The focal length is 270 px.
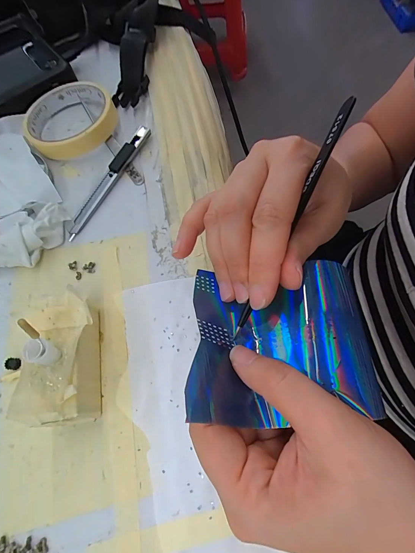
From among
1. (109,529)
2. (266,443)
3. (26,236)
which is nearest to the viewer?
(266,443)

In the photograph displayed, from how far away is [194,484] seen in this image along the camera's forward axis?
159mm

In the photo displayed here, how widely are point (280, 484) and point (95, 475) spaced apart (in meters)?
0.127

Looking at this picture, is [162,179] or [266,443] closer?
[266,443]

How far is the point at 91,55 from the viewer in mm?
355

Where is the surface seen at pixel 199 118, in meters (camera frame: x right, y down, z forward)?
(-0.007, -0.154, 0.292)

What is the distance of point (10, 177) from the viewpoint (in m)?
0.275

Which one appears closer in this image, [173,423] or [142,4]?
[173,423]

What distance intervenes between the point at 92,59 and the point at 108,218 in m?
0.231

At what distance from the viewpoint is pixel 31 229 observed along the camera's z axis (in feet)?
0.747

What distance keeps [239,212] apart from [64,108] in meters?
0.287

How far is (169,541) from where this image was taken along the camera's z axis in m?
0.147

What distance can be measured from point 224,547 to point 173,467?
0.051 metres

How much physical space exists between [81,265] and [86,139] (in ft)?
0.404

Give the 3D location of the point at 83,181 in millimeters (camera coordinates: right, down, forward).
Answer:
(-117, -88, 279)

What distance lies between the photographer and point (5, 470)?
0.563 ft

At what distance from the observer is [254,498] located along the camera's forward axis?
9.8 centimetres

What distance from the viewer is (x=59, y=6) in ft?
1.252

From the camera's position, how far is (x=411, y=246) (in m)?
0.199

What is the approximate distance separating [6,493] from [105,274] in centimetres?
15.7

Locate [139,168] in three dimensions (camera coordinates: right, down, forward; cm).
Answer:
(-6.3, -10.0, 27.5)

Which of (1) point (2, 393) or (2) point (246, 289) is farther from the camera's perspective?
(1) point (2, 393)

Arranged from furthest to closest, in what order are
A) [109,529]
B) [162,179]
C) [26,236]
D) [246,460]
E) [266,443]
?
1. [162,179]
2. [26,236]
3. [109,529]
4. [266,443]
5. [246,460]
